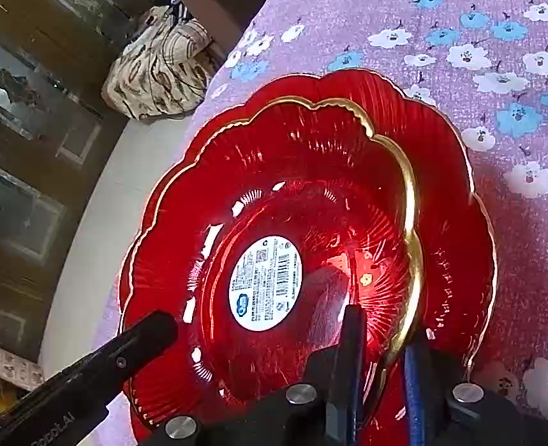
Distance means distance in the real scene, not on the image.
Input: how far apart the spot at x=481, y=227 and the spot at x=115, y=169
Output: 2880 mm.
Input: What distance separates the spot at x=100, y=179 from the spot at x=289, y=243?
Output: 3004 mm.
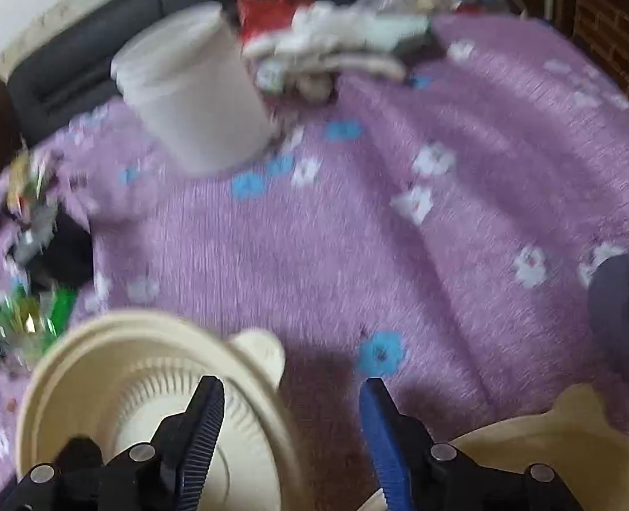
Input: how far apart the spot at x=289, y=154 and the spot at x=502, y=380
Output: 190 mm.
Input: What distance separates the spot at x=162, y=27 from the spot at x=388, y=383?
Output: 264 mm.
